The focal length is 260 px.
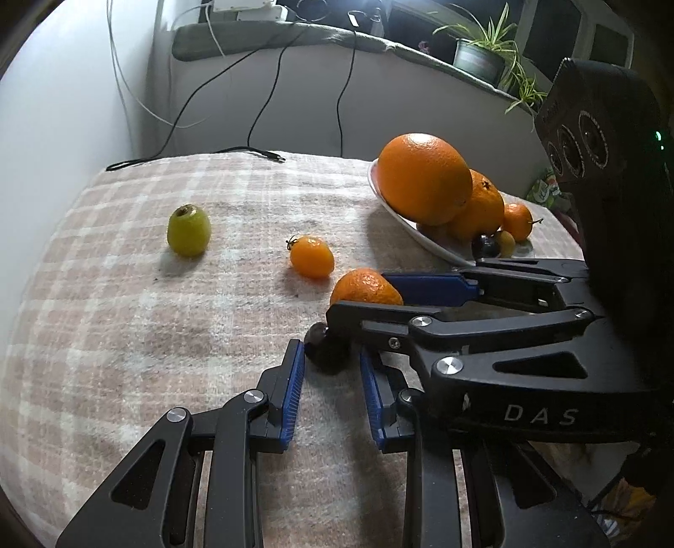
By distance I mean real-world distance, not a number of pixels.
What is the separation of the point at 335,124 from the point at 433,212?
458mm

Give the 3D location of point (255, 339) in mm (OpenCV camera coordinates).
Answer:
(-41, 32, 131)

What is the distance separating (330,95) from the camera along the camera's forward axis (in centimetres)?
44.1

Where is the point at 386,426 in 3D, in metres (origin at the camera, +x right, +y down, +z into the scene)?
(0.017, 0.045, 0.070)

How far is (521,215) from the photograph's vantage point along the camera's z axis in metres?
0.19

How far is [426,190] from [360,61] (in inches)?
17.93

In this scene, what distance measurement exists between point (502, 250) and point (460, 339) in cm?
16.4

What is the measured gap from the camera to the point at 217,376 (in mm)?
112

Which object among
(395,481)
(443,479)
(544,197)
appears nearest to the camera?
(443,479)

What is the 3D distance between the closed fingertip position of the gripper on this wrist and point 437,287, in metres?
0.07

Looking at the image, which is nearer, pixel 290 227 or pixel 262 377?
pixel 262 377

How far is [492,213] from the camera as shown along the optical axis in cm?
18.3

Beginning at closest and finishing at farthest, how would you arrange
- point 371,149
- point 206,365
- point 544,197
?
point 206,365 → point 371,149 → point 544,197

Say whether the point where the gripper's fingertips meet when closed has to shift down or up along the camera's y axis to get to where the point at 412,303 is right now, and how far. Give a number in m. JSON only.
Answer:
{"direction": "up", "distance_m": 0.022}

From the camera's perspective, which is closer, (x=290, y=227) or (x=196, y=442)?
(x=196, y=442)

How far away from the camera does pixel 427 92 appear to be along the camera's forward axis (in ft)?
1.50

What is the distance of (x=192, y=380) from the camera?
4.22 inches

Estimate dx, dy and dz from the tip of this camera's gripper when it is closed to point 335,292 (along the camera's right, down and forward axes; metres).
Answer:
(0.001, -0.029, 0.001)

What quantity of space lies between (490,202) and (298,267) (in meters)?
0.16

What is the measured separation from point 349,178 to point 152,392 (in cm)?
25.8

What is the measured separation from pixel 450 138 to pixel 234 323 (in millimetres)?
696

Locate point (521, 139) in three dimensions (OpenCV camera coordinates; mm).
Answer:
(607, -452, 577)

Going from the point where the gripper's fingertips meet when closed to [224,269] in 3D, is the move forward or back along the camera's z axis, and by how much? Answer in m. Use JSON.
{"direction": "forward", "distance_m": 0.026}

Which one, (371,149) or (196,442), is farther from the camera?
(371,149)

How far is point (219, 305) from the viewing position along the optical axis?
13.9 centimetres

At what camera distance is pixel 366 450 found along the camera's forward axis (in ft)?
0.33

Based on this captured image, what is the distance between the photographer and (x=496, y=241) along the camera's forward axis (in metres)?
0.19
